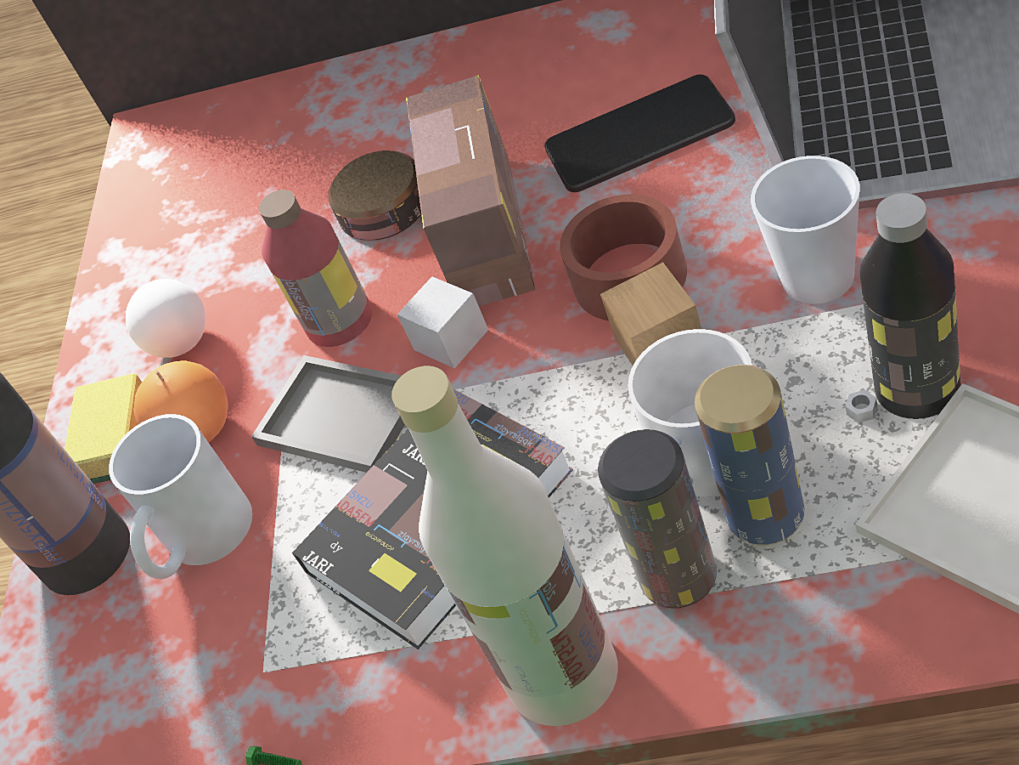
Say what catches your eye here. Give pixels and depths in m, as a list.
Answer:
- can (376, 195): 1.261 m
- bottle (910, 312): 0.924 m

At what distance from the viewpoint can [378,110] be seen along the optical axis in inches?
54.98

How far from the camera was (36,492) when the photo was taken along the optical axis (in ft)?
3.38

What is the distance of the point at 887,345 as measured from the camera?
95.7cm

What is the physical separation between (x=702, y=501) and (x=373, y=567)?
235 millimetres

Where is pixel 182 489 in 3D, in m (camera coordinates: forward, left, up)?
(1.035, 0.233, -0.076)

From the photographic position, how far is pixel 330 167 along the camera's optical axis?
4.464 feet

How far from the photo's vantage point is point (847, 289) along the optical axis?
1.10m

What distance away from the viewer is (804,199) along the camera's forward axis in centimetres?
109.3

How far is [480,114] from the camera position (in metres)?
1.19

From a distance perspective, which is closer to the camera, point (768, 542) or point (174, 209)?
point (768, 542)

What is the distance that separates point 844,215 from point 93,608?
626 millimetres

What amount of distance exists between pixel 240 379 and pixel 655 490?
0.47m

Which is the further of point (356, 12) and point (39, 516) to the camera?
point (356, 12)

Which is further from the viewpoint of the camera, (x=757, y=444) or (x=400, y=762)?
(x=400, y=762)

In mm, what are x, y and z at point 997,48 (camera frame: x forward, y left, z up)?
(1203, -404, 276)

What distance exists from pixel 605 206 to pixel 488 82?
0.28 metres

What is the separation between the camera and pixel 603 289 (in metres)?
1.11
